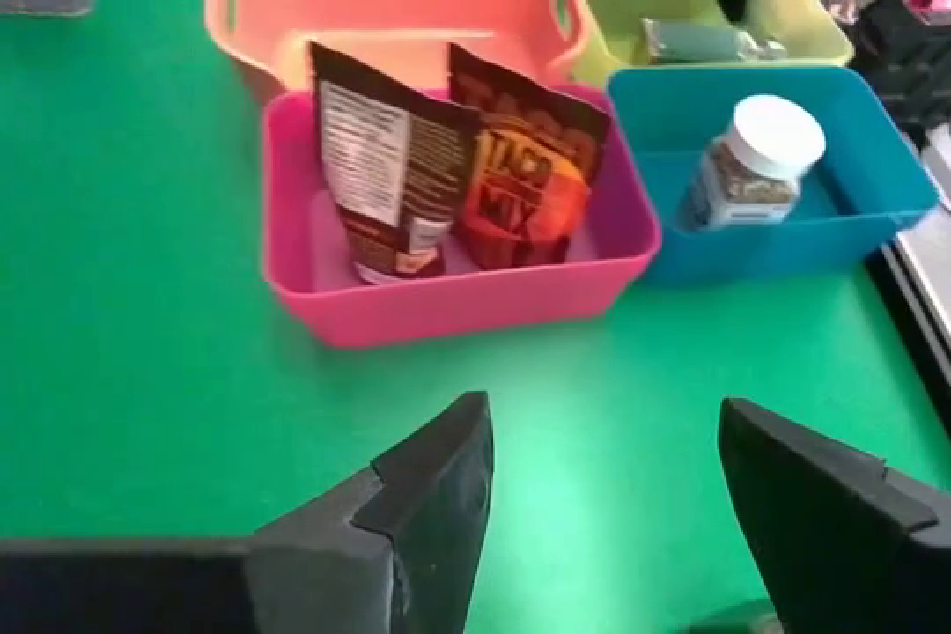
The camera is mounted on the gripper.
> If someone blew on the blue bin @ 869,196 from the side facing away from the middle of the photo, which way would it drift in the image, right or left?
left
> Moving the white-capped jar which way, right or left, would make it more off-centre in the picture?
right
